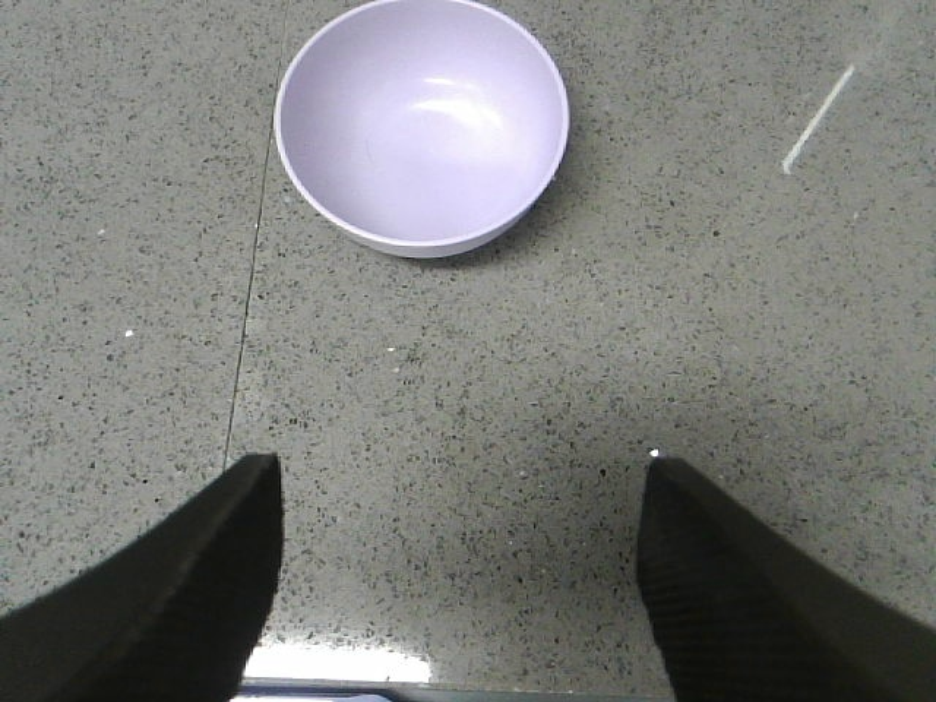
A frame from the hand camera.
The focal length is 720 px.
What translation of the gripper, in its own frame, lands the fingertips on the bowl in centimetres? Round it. 2 cm left, 4 cm up, 29 cm forward
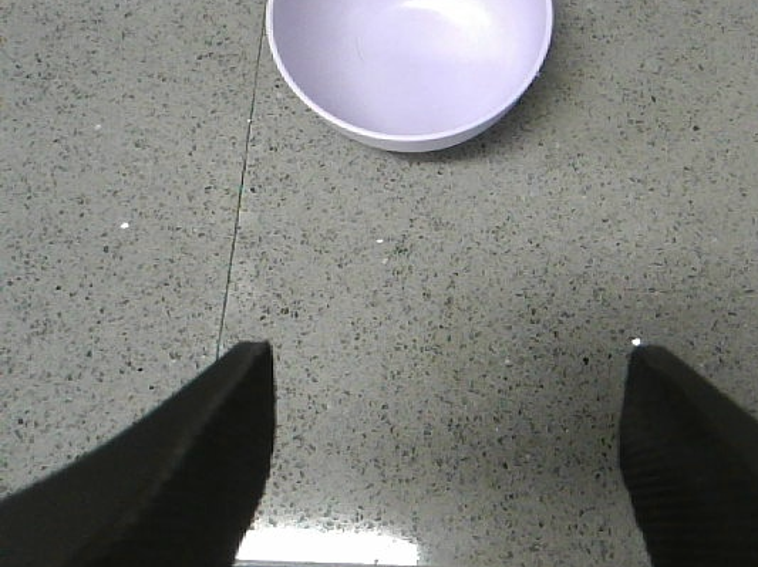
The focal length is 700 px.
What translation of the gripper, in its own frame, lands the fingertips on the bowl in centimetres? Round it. 2 cm left, 4 cm up, 29 cm forward
